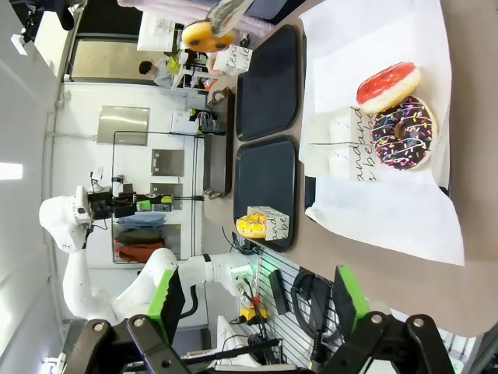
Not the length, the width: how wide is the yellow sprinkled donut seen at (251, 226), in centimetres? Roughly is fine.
approximately 5 cm
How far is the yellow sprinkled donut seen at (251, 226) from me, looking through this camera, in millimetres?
approximately 632 mm
